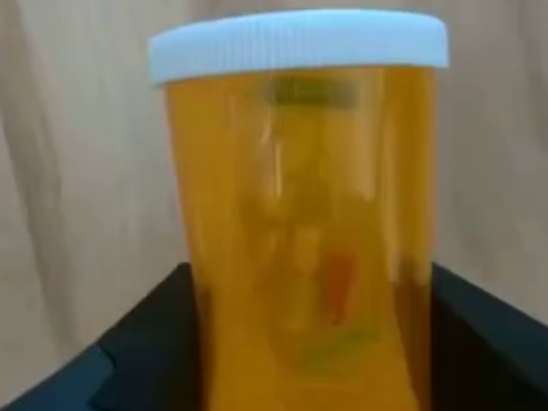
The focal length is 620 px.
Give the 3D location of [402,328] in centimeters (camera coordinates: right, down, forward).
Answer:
(1.7, 1.7, 8.6)

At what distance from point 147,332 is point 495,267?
0.294ft

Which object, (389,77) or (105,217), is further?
(105,217)

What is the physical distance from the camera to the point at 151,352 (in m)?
0.072

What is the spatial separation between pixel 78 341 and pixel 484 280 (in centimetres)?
9.2

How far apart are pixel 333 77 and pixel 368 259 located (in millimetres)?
24

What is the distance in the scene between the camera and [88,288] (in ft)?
0.455

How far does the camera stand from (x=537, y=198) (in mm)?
139

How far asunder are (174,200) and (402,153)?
0.066 metres

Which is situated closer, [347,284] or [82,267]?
[347,284]

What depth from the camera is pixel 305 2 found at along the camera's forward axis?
13.5 cm

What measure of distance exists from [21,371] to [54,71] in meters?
0.069

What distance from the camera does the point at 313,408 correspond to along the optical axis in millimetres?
82

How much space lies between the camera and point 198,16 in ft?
0.442

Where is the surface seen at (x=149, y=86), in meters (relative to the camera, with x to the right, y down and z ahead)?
(-0.028, -0.027, 0.136)

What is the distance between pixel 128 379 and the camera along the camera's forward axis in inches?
2.59

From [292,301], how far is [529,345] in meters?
0.029

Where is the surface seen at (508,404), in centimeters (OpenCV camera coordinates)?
(2.6, 2.2, 7.2)

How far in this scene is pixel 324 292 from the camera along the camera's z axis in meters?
0.081

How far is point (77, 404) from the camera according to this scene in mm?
60

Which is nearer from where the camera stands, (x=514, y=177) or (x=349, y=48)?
(x=349, y=48)
